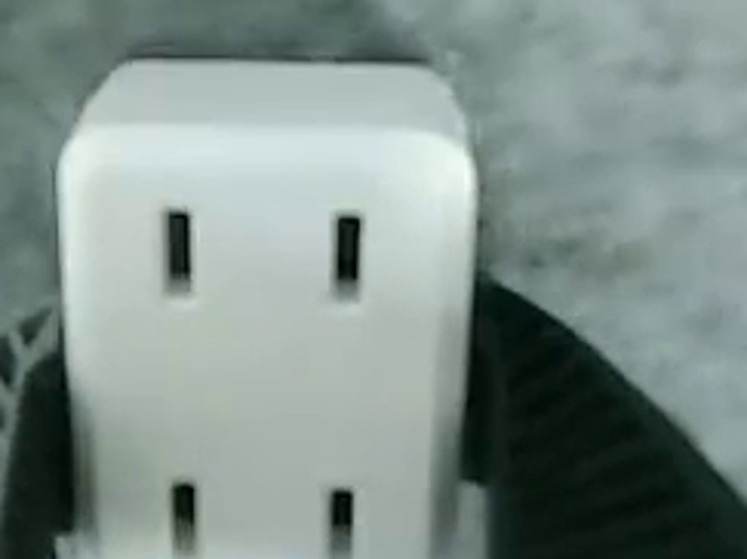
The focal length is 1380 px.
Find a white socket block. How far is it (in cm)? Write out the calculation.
Pixel: (268, 219)
Edge pixels: (72, 397), (462, 397)
Apparent span = 462 − 72 = 390 px
True span ≈ 2.9 cm
Depth = focal length × true span ÷ apparent span = 1380 × 2.9 ÷ 390 = 10.3 cm
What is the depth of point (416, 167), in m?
0.097
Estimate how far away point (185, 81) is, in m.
0.106
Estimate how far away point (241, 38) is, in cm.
11.4
